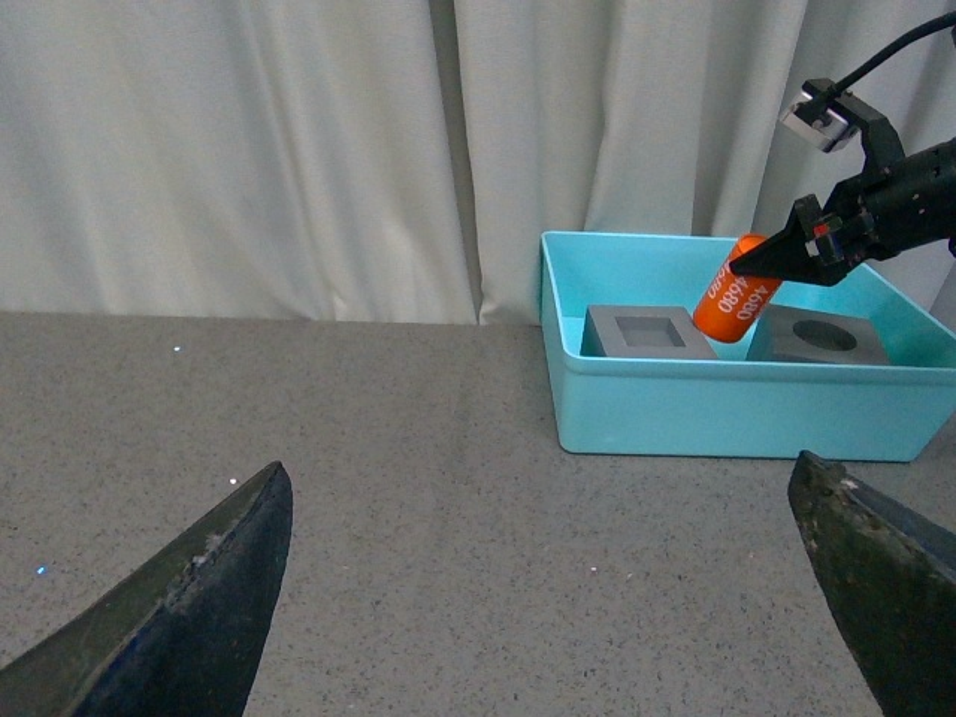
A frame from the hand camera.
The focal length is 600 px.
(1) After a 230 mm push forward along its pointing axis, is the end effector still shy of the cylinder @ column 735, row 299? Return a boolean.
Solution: True
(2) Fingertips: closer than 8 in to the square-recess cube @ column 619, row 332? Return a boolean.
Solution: False
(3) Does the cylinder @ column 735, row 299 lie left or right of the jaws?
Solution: Should be right.
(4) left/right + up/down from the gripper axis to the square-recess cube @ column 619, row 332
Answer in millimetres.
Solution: The gripper should go 108 mm right and 155 mm down.
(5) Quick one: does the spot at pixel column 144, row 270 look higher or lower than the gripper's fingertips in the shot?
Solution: In the shot, the spot at pixel column 144, row 270 appears higher than the gripper's fingertips.
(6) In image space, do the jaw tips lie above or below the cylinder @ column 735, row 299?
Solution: In the picture, the jaw tips are below the cylinder @ column 735, row 299.
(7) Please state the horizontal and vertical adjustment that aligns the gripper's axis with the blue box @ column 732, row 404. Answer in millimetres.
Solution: To line the gripper up with the blue box @ column 732, row 404 in its own frame, it should move 183 mm right and 181 mm down.
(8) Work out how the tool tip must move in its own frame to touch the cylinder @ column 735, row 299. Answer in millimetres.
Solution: The hand-frame displacement from the fingertips to the cylinder @ column 735, row 299 is 198 mm right, 124 mm down and 361 mm forward.
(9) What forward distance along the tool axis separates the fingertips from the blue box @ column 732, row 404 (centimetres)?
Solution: 29 cm more.
